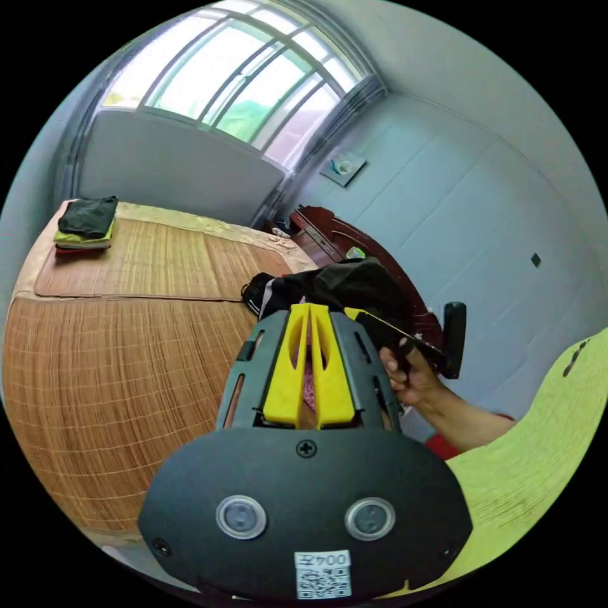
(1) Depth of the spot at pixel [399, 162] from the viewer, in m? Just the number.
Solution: 1.46
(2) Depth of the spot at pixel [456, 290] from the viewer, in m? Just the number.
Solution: 1.26
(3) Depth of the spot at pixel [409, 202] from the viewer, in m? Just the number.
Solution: 1.46
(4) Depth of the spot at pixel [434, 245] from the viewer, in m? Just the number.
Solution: 1.36
